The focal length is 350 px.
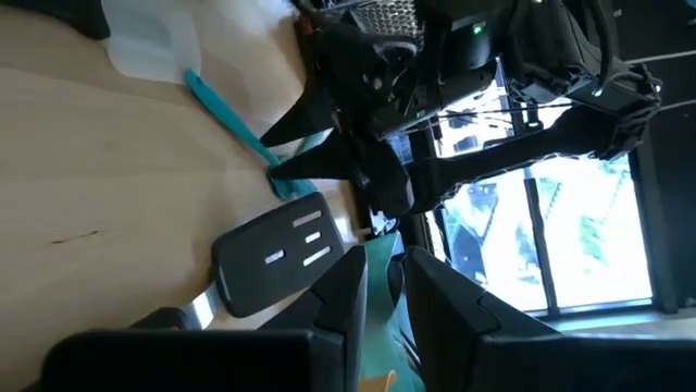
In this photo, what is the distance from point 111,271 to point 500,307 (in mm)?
180

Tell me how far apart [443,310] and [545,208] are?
143.40 inches

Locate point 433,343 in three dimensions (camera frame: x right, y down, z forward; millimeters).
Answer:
(18, 32, 78)

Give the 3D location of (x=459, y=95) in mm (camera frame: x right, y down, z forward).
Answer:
(76, -73, 246)

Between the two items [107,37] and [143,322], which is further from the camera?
[107,37]

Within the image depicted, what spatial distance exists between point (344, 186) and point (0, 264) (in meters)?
0.477

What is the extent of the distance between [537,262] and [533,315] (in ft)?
1.642

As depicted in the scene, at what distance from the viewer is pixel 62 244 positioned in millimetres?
152

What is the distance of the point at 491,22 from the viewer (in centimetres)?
23.9

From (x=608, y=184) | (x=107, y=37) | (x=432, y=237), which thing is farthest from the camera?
(x=608, y=184)

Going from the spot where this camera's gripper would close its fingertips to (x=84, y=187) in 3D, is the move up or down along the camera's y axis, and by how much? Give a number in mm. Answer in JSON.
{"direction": "up", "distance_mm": 25}

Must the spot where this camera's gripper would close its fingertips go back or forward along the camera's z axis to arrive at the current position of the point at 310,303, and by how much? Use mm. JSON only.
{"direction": "back", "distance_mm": 41}

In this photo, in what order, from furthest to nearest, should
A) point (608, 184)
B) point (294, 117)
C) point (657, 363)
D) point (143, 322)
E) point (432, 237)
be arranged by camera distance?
point (608, 184)
point (432, 237)
point (294, 117)
point (143, 322)
point (657, 363)

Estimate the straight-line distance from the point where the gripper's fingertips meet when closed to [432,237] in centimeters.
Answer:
92.3

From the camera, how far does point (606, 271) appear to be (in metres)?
3.146

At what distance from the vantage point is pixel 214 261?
0.242m

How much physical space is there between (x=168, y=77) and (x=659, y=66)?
12.116ft

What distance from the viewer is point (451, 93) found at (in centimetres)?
24.6

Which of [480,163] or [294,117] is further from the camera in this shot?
[480,163]

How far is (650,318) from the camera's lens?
2.945 m

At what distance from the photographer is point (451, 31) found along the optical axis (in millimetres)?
232

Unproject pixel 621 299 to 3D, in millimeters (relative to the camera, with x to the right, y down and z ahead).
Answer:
(2426, 898, 3124)

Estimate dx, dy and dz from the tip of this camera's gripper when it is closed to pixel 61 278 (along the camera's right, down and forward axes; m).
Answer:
(-0.134, 0.014, 0.039)

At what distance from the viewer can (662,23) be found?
8.525ft

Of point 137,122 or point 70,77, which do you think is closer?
point 70,77

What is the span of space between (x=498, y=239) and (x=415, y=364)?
10.376 feet

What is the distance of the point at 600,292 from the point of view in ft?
10.402
